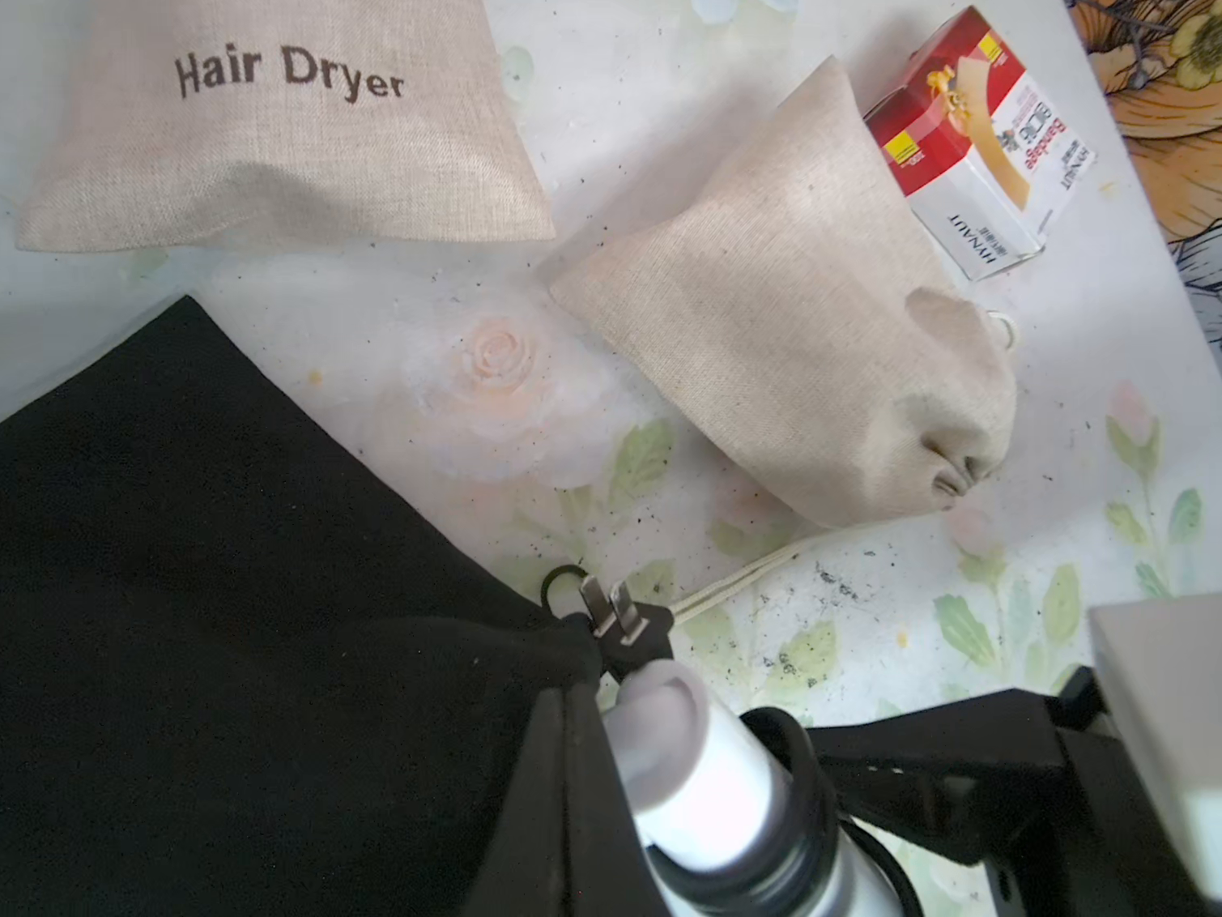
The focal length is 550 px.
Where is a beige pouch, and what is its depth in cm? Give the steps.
Pixel: (784, 307)
Edges: (704, 189), (955, 496)
Size in pixels = √((955 - 704)² + (496 - 189)²) = 397 px
True size ≈ 18.6 cm
Distance from the camera = focal length · true size / size in pixels = 550 · 18.6 / 397 = 25.8 cm
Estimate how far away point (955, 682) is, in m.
0.320
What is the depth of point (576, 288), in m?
0.267
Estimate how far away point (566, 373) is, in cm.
28.9
